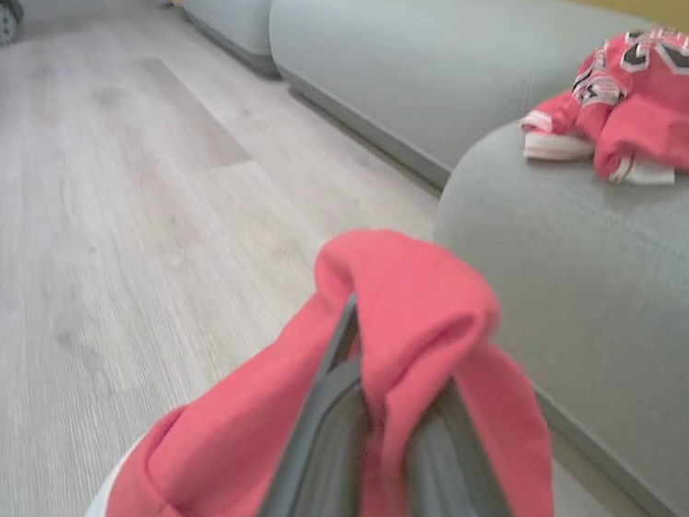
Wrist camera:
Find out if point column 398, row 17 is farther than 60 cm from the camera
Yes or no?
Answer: yes
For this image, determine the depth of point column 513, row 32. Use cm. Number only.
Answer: 85.0
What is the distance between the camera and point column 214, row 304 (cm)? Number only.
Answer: 84.6
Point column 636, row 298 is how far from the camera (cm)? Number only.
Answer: 37.1
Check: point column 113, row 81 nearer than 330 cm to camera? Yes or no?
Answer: yes
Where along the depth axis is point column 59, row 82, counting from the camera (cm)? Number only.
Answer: 194.0
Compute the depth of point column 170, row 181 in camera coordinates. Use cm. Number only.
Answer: 121.5
